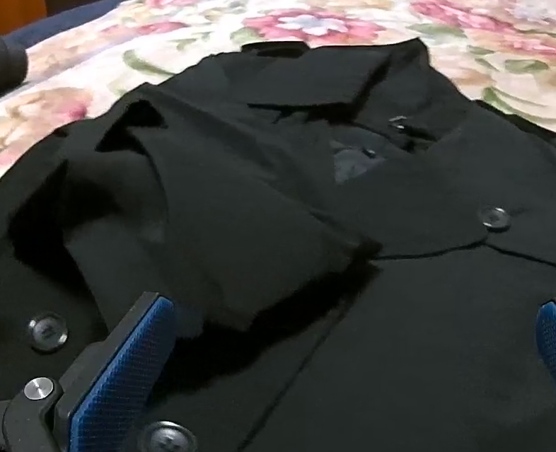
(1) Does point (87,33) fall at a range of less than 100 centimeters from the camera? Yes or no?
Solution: yes
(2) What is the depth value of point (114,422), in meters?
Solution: approximately 0.084 meters
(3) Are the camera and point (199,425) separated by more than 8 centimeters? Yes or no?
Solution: yes
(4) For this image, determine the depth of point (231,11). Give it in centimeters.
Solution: approximately 68.6 centimeters
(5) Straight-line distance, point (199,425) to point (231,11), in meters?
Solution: approximately 0.685 meters
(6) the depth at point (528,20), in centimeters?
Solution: approximately 78.4 centimeters
